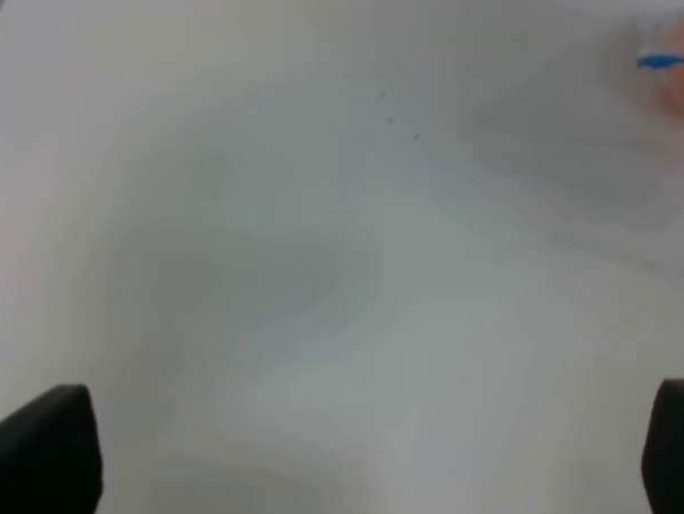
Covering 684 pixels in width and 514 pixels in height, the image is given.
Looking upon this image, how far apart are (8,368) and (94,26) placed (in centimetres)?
28.5

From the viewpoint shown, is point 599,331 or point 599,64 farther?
point 599,64

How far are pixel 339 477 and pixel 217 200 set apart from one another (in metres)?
0.196

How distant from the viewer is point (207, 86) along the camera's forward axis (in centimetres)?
50.6

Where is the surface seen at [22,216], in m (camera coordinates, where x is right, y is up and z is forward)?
(-0.206, 0.026, 0.447)

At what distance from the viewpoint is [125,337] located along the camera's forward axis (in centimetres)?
40.1

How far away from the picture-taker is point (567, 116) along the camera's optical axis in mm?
485

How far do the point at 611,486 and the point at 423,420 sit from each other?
0.325 feet

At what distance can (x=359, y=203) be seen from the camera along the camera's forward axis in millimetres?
448

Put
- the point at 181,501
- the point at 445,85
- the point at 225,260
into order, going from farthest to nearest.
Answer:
the point at 445,85 > the point at 225,260 > the point at 181,501

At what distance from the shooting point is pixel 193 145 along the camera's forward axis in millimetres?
477

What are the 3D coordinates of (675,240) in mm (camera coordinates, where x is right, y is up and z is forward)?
(208, 11, 431)

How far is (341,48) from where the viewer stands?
52.5 cm

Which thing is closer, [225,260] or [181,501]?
[181,501]

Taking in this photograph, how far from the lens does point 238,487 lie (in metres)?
0.354

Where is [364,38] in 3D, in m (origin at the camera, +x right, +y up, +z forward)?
(0.017, 0.167, 0.529)

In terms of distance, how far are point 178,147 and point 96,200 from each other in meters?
0.066

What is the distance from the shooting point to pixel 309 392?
1.249 ft

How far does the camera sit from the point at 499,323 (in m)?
0.402

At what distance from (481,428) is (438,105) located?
0.236 metres

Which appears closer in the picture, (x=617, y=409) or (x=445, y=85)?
(x=617, y=409)

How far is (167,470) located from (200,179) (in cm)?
19.2

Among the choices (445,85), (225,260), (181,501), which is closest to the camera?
(181,501)
